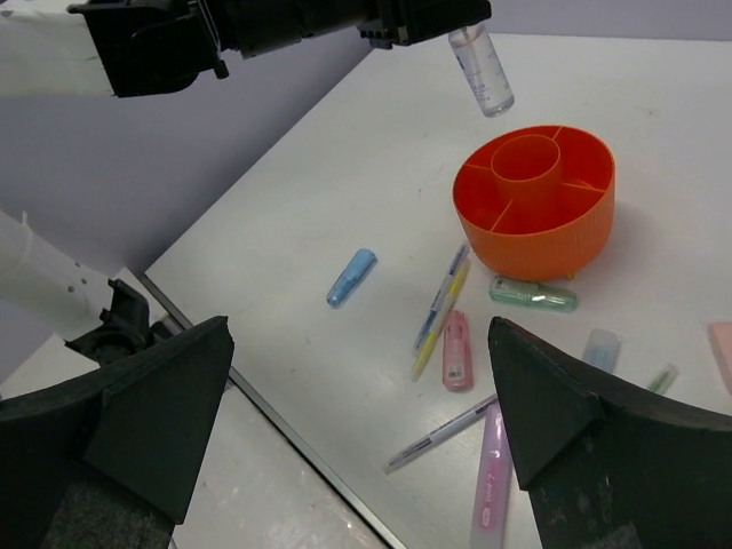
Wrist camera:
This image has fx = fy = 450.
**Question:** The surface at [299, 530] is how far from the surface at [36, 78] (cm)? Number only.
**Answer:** 41.1

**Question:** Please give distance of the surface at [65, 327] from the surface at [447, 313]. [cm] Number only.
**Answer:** 39.2

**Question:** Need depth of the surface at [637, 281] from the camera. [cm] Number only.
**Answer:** 42.5

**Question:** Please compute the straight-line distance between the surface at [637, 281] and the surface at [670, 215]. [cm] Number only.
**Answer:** 8.8

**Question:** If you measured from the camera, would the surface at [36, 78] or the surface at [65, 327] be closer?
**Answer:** surface at [36, 78]

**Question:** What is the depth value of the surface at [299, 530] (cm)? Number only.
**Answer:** 40.8

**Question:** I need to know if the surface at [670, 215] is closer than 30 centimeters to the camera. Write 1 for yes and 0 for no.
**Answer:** 0

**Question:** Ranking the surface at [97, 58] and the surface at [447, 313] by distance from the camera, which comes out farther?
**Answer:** surface at [447, 313]

